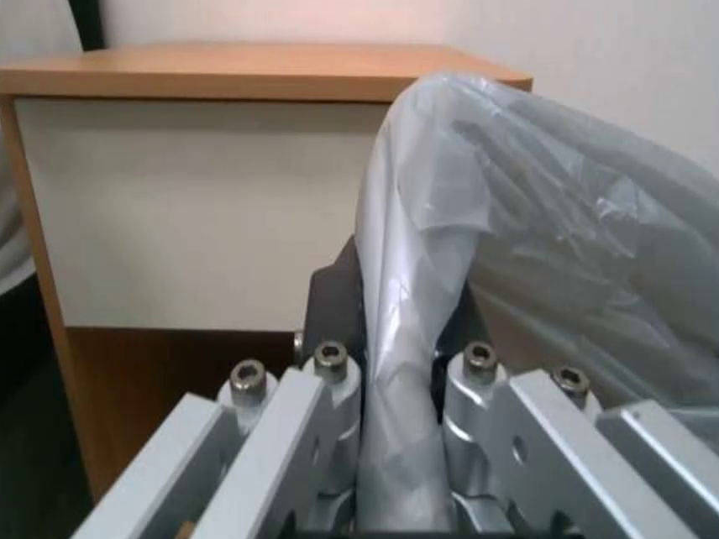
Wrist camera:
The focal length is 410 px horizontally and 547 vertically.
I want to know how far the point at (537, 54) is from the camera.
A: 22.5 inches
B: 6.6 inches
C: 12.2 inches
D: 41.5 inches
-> A
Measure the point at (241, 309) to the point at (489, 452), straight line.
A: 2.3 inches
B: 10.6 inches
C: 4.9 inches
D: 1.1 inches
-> B
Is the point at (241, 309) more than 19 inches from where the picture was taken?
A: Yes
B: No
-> B
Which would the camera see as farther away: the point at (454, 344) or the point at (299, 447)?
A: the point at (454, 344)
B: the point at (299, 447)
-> A
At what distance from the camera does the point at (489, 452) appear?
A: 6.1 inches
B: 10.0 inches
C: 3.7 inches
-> C
